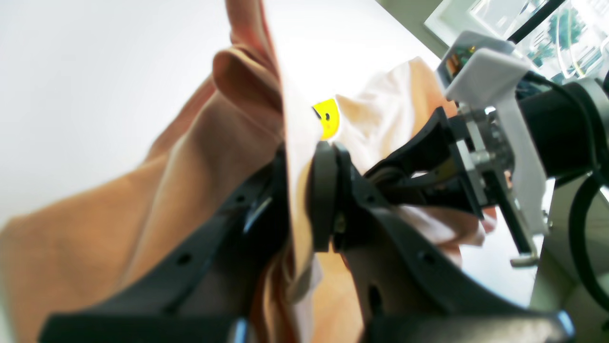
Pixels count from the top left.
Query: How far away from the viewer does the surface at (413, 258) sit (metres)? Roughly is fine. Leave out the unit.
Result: 0.06
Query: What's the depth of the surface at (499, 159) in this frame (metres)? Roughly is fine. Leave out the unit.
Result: 0.14
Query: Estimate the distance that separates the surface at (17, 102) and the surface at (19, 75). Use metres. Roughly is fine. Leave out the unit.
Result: 0.02
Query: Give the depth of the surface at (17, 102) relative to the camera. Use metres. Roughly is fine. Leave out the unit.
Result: 0.15
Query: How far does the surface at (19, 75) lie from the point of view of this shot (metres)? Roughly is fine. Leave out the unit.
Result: 0.16
